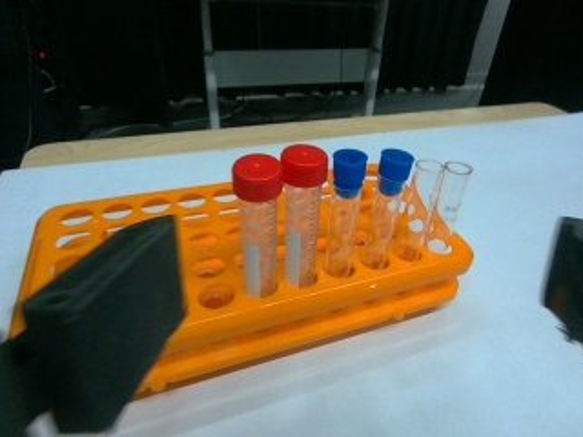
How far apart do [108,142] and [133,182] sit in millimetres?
138

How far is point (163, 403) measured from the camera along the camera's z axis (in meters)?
0.20

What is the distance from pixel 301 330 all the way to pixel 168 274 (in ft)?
0.49

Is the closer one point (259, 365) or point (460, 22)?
point (259, 365)

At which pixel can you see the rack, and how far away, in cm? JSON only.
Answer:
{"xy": [241, 301], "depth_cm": 20.0}

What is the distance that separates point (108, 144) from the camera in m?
0.47

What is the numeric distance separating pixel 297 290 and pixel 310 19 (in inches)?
78.85

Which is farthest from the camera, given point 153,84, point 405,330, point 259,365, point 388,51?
point 388,51

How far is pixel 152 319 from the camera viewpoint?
7.4cm

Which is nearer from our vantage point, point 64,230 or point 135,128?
point 64,230

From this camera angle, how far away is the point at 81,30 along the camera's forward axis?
65.37 inches

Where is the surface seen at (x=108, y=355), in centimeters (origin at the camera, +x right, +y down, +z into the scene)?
(-2.8, 2.1, 6.3)

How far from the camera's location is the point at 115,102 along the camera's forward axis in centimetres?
178.4

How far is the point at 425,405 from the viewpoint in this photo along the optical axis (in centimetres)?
20.5

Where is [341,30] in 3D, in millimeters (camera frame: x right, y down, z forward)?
(263, -975, 2019)

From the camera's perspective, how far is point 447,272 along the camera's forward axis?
0.755ft

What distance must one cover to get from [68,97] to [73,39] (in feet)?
0.79

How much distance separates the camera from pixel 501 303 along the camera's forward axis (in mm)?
264
